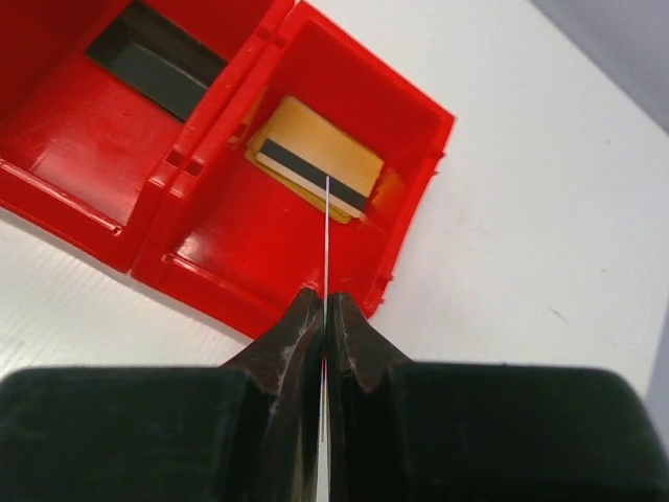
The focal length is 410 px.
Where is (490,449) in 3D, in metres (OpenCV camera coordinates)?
(0.011, 0.014, 0.029)

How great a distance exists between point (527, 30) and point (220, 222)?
1.246ft

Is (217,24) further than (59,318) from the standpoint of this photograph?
Yes

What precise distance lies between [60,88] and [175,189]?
0.434 feet

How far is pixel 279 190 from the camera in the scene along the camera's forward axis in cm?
29.1

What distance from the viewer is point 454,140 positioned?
1.186 ft

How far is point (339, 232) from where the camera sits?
302mm

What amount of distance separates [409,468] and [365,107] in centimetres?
27.6

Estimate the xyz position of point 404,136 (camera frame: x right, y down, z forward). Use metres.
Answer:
(0.050, -0.078, 0.286)

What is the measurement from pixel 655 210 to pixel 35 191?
22.08 inches

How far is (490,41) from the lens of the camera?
0.40 metres

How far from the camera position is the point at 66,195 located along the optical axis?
206 mm

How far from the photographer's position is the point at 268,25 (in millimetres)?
226

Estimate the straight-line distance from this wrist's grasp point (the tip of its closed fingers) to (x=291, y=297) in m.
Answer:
0.13

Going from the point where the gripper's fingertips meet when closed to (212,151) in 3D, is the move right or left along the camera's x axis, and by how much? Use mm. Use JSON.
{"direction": "left", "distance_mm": 56}

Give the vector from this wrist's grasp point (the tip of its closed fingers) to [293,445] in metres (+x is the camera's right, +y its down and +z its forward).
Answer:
(-0.003, 0.008, -0.094)

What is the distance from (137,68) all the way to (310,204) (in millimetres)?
145

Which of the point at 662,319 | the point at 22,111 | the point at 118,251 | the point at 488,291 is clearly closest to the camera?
the point at 118,251

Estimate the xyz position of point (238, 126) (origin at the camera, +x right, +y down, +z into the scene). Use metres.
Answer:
(-0.049, -0.064, 0.214)

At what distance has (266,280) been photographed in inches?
10.87

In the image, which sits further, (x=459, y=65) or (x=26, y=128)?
(x=459, y=65)

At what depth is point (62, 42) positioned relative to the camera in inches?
9.64

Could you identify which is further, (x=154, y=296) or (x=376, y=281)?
(x=154, y=296)

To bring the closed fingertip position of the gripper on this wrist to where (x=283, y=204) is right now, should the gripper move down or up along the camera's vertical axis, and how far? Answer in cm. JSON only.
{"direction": "up", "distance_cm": 4.9}

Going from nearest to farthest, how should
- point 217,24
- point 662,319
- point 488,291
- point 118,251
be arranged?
1. point 118,251
2. point 217,24
3. point 488,291
4. point 662,319

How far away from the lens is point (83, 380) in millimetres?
33

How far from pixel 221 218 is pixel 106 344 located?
0.10 metres
